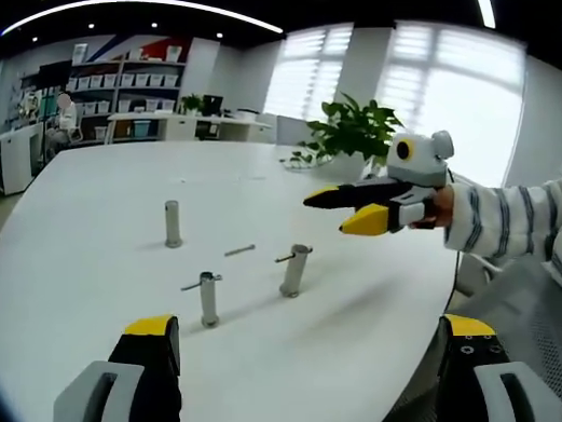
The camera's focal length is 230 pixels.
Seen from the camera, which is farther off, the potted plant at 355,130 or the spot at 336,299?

potted plant at 355,130

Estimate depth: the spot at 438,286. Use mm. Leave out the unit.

321

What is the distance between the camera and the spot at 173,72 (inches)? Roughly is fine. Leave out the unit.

155

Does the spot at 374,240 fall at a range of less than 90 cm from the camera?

Yep.

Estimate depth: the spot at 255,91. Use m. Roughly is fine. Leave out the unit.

4.39

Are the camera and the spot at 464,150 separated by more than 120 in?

Nope.

